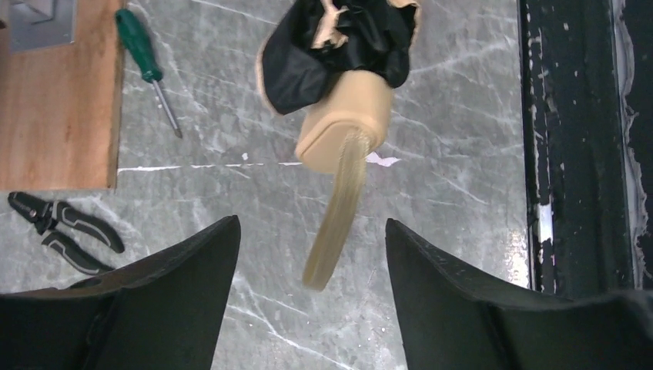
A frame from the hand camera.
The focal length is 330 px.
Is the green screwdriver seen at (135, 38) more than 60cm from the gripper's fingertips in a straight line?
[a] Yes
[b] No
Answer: b
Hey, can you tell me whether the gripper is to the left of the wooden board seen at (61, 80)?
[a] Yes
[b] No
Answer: b
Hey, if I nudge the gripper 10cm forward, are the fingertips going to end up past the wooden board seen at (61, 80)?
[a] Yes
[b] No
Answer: b
